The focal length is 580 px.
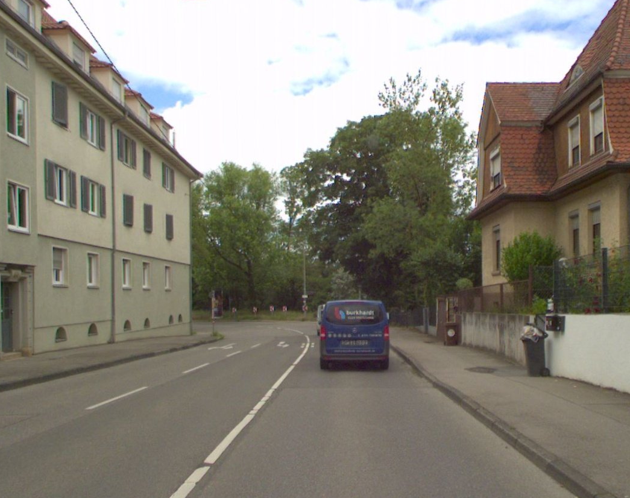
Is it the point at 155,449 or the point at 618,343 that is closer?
the point at 155,449

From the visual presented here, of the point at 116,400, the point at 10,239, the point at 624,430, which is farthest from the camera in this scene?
the point at 10,239

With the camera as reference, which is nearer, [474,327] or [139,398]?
[139,398]

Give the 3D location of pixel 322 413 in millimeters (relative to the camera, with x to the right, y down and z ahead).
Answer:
(136, 2402, 8417)

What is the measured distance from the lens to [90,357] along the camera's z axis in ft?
62.4

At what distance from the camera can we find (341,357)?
47.5ft

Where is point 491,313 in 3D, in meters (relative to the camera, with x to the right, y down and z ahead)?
(5.45, 1.99, 17.55)

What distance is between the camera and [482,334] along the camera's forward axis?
18.6 metres

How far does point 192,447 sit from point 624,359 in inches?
272

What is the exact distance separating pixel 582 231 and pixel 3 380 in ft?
52.2

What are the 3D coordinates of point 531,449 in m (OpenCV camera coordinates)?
(2.18, 1.98, 5.59)

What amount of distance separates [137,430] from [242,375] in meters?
6.50

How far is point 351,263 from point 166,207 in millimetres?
17771

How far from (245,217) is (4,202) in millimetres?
51387

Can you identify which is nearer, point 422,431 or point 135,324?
point 422,431

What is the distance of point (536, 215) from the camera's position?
19707 millimetres

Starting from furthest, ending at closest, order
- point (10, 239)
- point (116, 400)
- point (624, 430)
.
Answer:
point (10, 239) > point (116, 400) > point (624, 430)

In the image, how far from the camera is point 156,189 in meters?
33.7

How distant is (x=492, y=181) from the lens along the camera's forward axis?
74.9ft

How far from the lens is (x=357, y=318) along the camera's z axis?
48.0 feet

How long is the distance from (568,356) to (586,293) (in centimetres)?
129

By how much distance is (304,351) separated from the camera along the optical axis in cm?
2173

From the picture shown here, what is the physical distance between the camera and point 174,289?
3684cm
